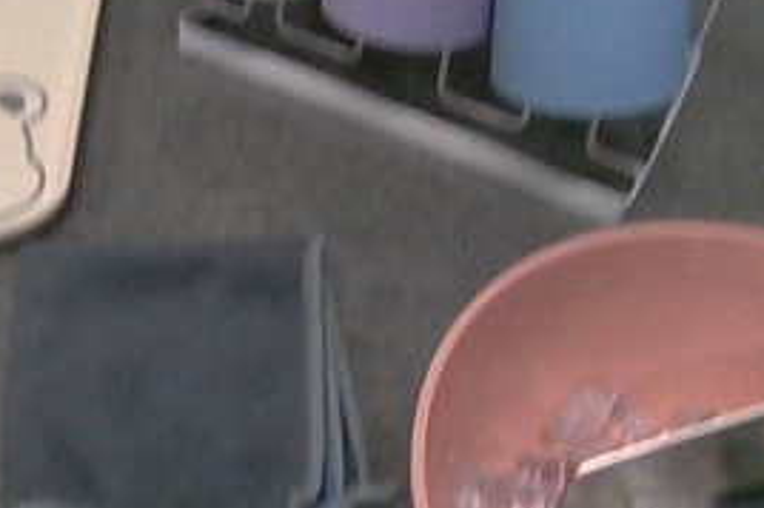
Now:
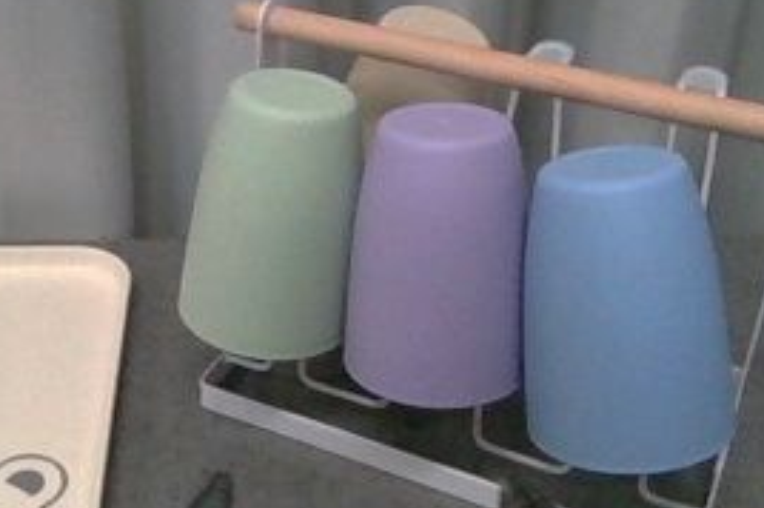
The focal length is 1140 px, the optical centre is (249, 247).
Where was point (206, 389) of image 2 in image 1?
[185, 29]
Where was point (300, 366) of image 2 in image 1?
[278, 11]
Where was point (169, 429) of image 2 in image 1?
[148, 64]
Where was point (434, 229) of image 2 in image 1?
out of view
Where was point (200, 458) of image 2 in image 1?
[177, 91]
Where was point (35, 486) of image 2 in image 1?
[17, 104]
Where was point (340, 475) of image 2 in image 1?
[308, 116]
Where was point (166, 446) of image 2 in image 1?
[143, 80]
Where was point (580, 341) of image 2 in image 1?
out of view
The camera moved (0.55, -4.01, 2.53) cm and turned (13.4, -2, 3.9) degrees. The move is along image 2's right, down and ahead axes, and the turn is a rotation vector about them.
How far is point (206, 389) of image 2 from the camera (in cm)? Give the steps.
In image 1: (185, 29)
Lens distortion: small
Without the rotation = (185, 29) rotated by (-13.4, 2, -3.9) degrees = (220, 302)
Disparity in y = 302 − 389 = -87 px
Pixels from centre = 302 − 247 = 55 px
Depth = (focal length × move down − pixels from centre × move ahead) ÷ disparity = (1140 × (-4.01) − 55 × 2.53) ÷ (-87) = (-4571.4 − 139.15) ÷ (-87) = -4710.55 ÷ (-87) = 54.1 cm
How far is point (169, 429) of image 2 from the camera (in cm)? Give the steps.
In image 1: (148, 64)
Lens distortion: small
Without the rotation = (148, 64) rotated by (-13.4, 2, -3.9) degrees = (186, 338)
Disparity in y = 338 − 429 = -91 px
Pixels from centre = 338 − 247 = 91 px
Depth = (focal length × move down − pixels from centre × move ahead) ÷ disparity = (1140 × (-4.01) − 91 × 2.53) ÷ (-91) = (-4571.4 − 230.23) ÷ (-91) = -4801.63 ÷ (-91) = 52.8 cm
